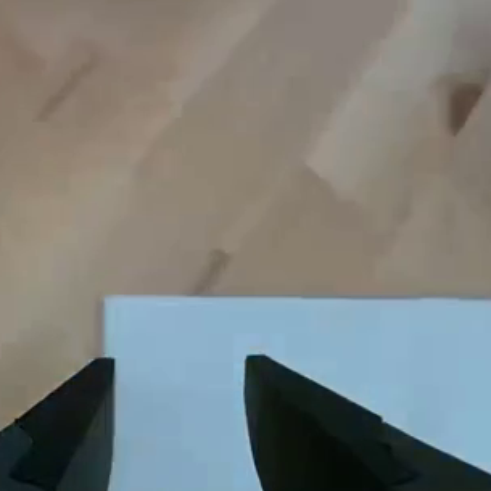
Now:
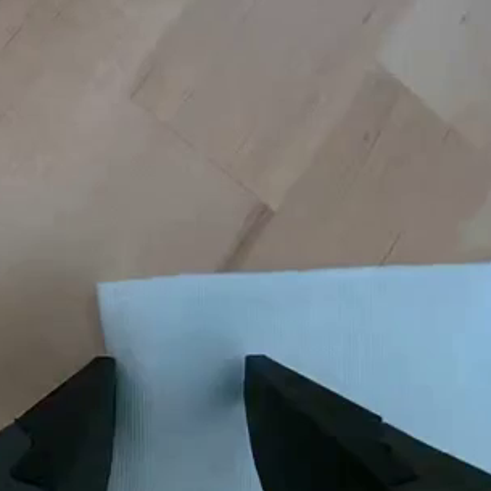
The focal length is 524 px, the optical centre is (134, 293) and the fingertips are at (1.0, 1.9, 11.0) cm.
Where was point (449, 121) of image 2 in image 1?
[354, 203]
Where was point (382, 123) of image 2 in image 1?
[307, 202]
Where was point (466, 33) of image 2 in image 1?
[365, 145]
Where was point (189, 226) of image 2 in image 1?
[169, 264]
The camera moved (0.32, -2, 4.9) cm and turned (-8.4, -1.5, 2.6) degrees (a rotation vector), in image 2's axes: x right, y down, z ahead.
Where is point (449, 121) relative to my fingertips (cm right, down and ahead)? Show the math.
In image 1: (354, 203)
Lens distortion: small
Corrected for the turn = (354, 203) rotated by (8.4, 1.5, -2.6) degrees = (373, 109)
Disparity in x = 373 − 449 = -76 px
Pixels from centre = 373 − 134 = 239 px
Depth = (focal length × move right − pixels from centre × move ahead) / disparity = (524 × 0.32 − 239 × 4.9) / (-76) = (167.68 − 1171.1) / (-76) = -1003.42 / (-76) = 13.2 cm
Right of the camera ≈ 8.1 cm
Down from the camera ≈ -4.4 cm
Offset = (right, down, depth) − fingertips = (8.1, -4.4, 13.2) − (1.0, 1.9, 11.0) = (7.1, -6.3, 2.2) cm
Would the fingertips close on that exact spot? no
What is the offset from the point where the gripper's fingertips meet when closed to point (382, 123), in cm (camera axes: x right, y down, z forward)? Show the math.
In image 1: (307, 202)
Lens distortion: small
Corrected for the turn = (307, 202) rotated by (8.4, 1.5, -2.6) degrees = (323, 110)
Disparity in x = 323 − 382 = -59 px
Pixels from centre = 323 − 134 = 189 px
Depth = (focal length × move right − pixels from centre × move ahead) / disparity = (524 × 0.32 − 189 × 4.9) / (-59) = (167.68 − 926.1) / (-59) = -758.42 / (-59) = 12.9 cm
Right of the camera = (x − centre x) × depth / focal length = (382 − 134) × 12.9 / 524 = 6.1 cm
Down from the camera = (y − centre y) × depth / focal length = (123 − 293) × 12.9 / 524 = -4.2 cm
Offset = (right, down, depth) − fingertips = (6.1, -4.2, 12.9) − (1.0, 1.9, 11.0) = (5.1, -6.1, 1.9) cm
Would the fingertips close on that exact spot? no
